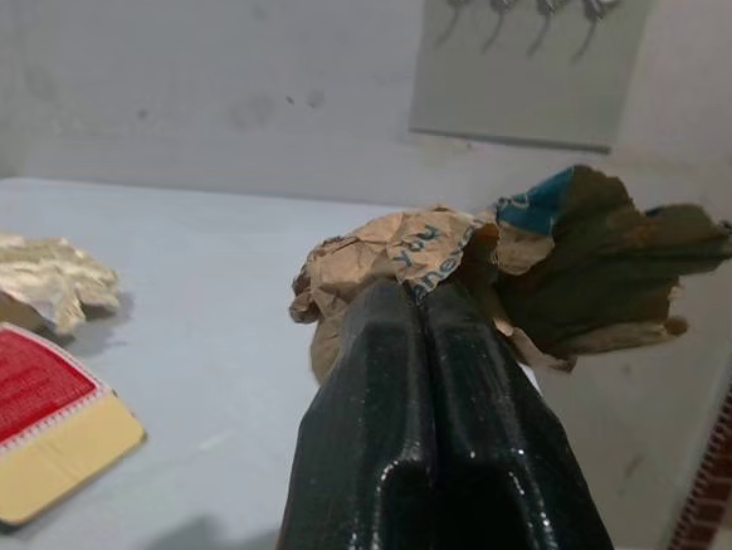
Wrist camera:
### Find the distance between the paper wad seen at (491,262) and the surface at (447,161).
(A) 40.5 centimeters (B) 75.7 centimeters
B

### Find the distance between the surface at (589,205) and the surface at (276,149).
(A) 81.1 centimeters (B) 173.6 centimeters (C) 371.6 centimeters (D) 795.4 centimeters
A

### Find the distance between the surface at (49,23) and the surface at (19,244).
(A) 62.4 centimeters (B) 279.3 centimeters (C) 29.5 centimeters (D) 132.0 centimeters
A

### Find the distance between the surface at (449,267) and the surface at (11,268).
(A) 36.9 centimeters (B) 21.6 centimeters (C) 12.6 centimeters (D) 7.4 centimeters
A

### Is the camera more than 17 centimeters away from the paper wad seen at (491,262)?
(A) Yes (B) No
B

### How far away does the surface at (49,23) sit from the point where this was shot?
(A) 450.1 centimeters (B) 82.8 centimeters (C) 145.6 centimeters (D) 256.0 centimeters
B

